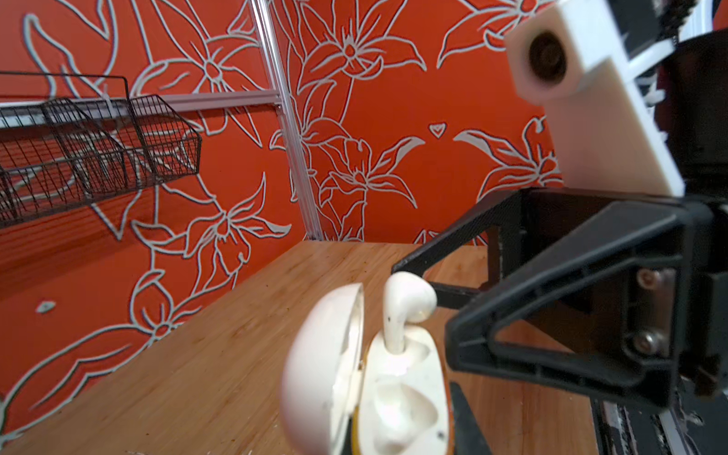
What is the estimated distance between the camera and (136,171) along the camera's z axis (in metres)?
0.576

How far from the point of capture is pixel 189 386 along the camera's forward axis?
1.611 ft

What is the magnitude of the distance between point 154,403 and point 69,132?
15.83 inches

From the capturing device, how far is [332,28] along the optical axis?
776mm

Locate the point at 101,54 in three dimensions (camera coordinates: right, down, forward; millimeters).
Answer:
(-430, -268, 562)

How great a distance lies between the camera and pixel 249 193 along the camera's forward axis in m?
0.833

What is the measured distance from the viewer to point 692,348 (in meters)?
0.096

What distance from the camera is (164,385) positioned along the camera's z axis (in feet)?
1.656

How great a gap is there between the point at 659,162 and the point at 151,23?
2.621ft

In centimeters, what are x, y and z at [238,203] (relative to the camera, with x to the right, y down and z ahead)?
(-30.6, -5.6, 80.7)

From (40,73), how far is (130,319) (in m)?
0.379

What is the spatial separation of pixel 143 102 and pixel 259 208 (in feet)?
1.146

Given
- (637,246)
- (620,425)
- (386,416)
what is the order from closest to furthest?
(386,416)
(637,246)
(620,425)

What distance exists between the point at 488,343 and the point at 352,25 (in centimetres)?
82.0

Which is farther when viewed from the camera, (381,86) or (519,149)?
(381,86)

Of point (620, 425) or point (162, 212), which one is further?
point (162, 212)

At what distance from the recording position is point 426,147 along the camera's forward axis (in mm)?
764

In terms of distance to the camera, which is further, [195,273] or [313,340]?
[195,273]

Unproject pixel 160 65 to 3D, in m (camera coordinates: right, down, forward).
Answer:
(-0.389, -0.294, 0.644)

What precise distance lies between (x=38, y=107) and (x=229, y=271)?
0.415m

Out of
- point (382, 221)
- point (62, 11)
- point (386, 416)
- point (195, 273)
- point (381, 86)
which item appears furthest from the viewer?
point (382, 221)

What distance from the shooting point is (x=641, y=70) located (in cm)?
11.1

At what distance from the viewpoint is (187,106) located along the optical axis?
683 mm
